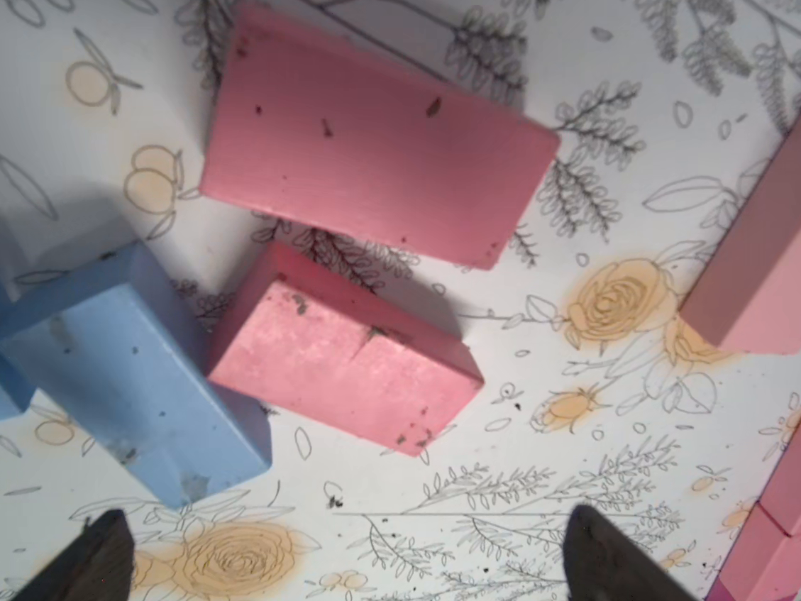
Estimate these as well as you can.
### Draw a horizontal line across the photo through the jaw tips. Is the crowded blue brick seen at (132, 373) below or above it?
Above.

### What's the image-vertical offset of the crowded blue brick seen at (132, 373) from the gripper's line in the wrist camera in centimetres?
Up: 2.4cm.

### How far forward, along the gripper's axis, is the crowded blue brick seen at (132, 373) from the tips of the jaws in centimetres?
1.5cm.

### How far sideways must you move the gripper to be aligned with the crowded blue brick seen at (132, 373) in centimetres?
Left: 4.3cm.

